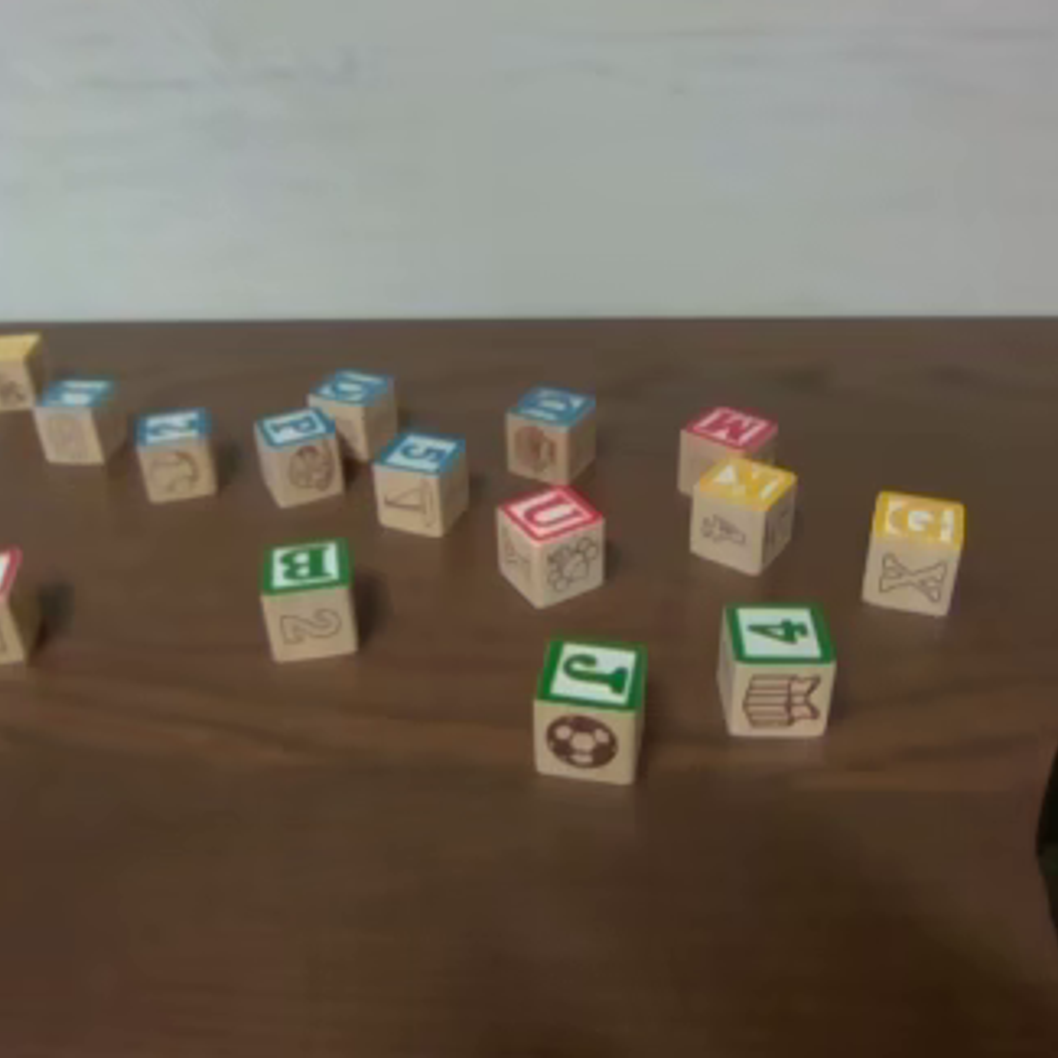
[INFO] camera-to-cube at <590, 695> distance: 31 centimeters.
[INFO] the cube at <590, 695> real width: 3 centimeters.
